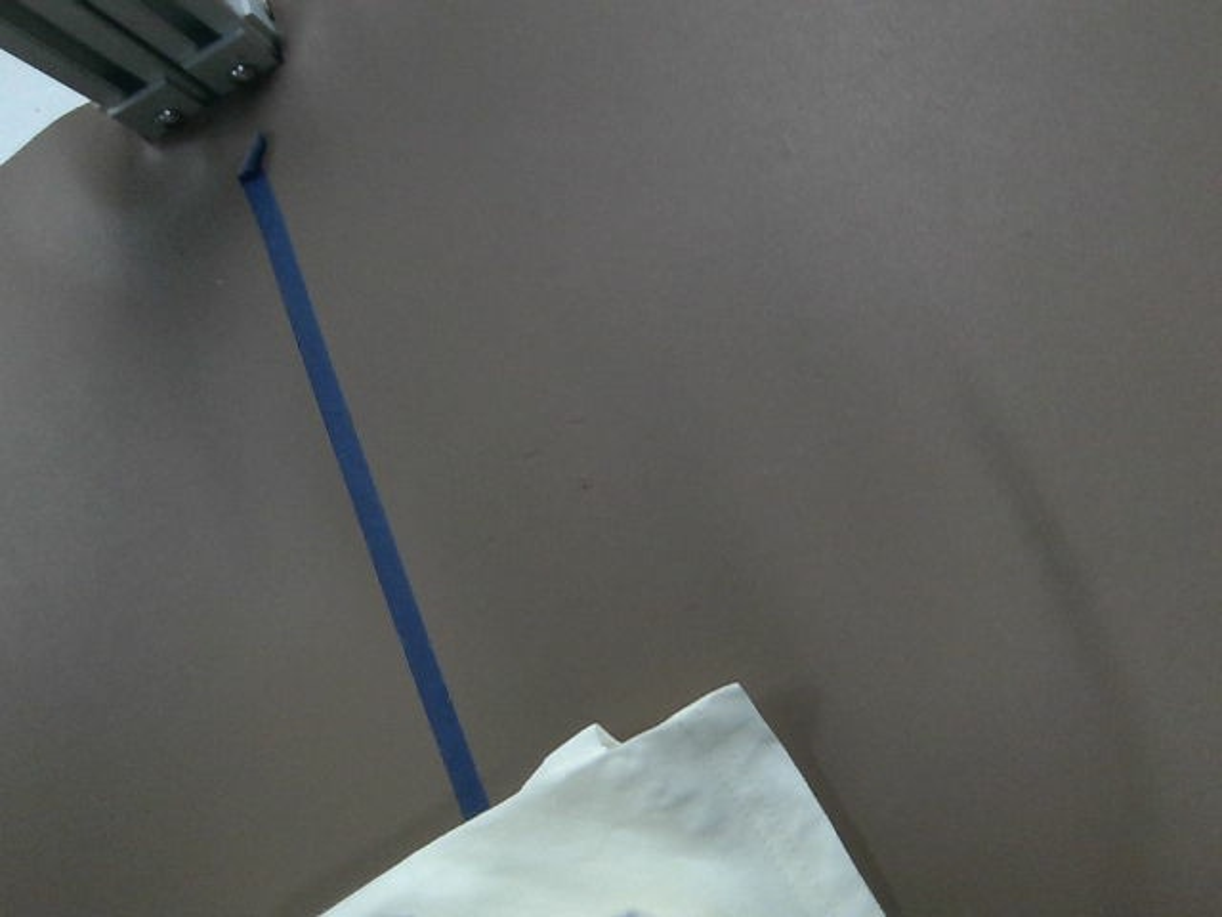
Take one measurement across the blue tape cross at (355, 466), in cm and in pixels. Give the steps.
Real size ≈ 24.7 cm
Edges: (250, 153), (473, 814)
Size in pixels = √((473 − 250)² + (814 − 153)²) = 698 px
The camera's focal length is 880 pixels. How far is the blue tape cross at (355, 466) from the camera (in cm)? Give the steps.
Distance from the camera = focal length × real size ÷ size in pixels = 880 × 24.7 ÷ 698 = 31.1 cm
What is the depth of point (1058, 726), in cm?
24.6
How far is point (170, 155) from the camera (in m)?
0.34
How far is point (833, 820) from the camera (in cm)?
25.9
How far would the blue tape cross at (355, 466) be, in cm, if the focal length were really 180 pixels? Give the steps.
Distance from the camera = focal length × real size ÷ size in pixels = 180 × 24.7 ÷ 698 = 6.4 cm
